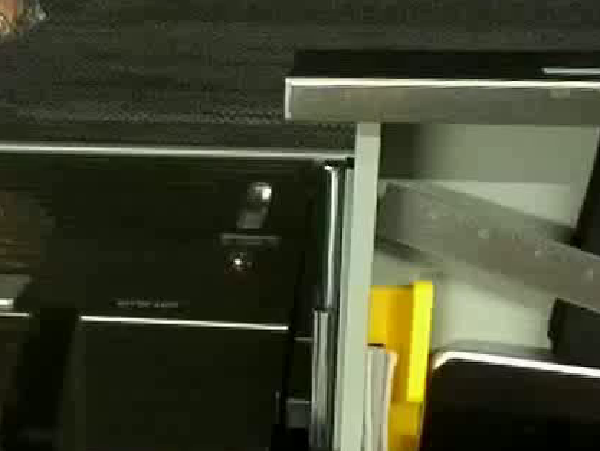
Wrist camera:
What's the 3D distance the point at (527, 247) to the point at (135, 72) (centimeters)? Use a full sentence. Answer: The vector from the point at (527, 247) to the point at (135, 72) has a length of 87.9 centimeters.
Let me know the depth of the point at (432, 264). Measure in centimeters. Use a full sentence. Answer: The point at (432, 264) lies at roughly 55.3 centimeters from the camera.
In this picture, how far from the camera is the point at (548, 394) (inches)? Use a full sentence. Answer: The point at (548, 394) is at a depth of 21.2 inches.
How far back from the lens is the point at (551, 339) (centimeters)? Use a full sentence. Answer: The point at (551, 339) has a depth from the camera of 55.4 centimeters.
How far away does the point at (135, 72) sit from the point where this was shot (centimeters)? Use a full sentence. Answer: The point at (135, 72) lies at roughly 132.8 centimeters from the camera.
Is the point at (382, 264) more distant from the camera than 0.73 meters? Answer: no
